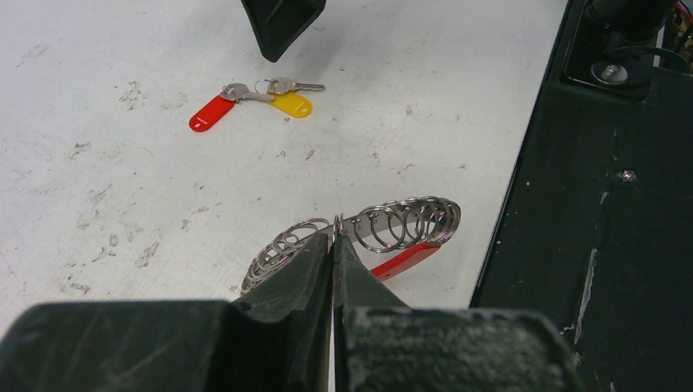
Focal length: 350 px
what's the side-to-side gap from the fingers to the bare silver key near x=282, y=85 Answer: Maybe 56 mm to the left.
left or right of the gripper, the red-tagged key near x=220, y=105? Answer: Left, that's it.
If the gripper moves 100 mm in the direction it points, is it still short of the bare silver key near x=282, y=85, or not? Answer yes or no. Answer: Yes
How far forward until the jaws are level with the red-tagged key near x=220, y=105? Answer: The red-tagged key near x=220, y=105 is 192 mm ahead.
